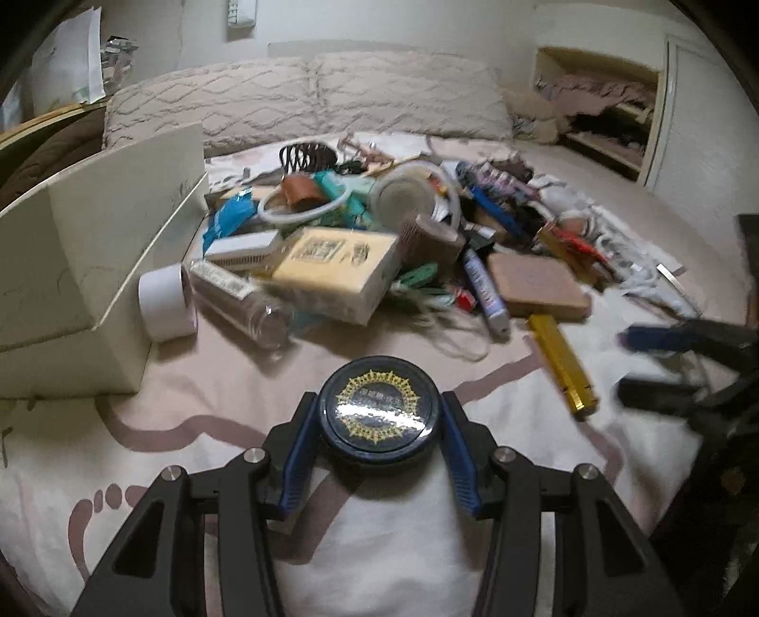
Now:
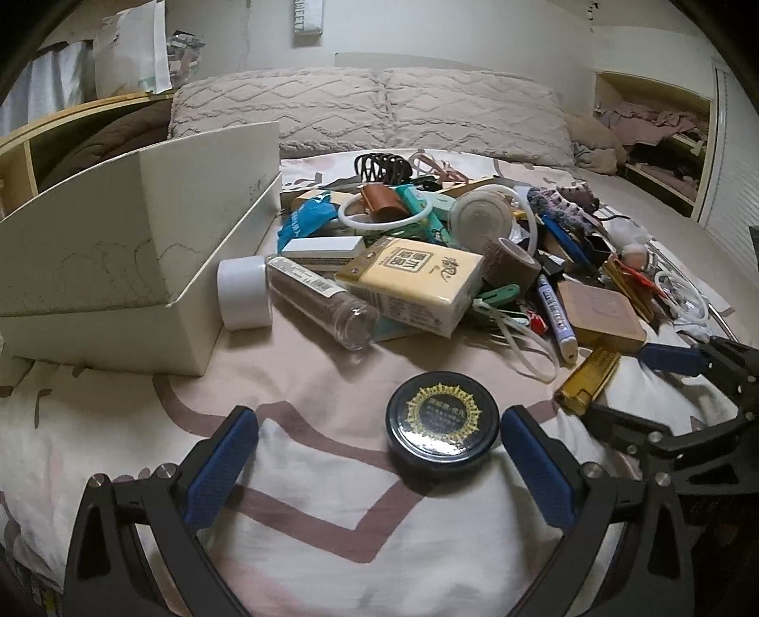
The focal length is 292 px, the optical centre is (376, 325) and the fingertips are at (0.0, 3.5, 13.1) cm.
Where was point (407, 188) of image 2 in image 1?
[325, 175]
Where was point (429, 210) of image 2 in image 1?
[347, 195]
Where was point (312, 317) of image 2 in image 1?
[231, 320]
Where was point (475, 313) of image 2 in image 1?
[394, 297]
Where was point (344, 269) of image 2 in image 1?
[258, 267]
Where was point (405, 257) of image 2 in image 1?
[317, 248]
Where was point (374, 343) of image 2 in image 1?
[295, 338]
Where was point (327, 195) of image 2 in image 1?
[247, 192]
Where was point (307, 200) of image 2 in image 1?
[228, 199]
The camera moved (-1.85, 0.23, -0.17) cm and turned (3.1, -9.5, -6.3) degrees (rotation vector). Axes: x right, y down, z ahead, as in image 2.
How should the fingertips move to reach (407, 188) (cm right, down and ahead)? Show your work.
Match in image 1: (325, 175)
Lens distortion: too large to triangulate
Depth ≈ 23.4 cm
Right of the camera ≈ 2.7 cm
Down from the camera ≈ -12.0 cm
Offset = (right, down, depth) - fingertips = (2.7, -12.0, 23.4) - (0.0, 3.5, 13.1) = (2.7, -15.5, 10.3) cm
Would closing now pinch that exact spot? no
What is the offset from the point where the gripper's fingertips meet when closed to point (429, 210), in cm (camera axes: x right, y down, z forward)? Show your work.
Match in image 1: (347, 195)
Lens distortion: too large to triangulate
Depth ≈ 22.1 cm
Right of the camera ≈ 4.2 cm
Down from the camera ≈ -9.3 cm
Offset = (right, down, depth) - fingertips = (4.2, -9.3, 22.1) - (0.0, 3.5, 13.1) = (4.2, -12.8, 9.0) cm
Would closing now pinch that exact spot? no
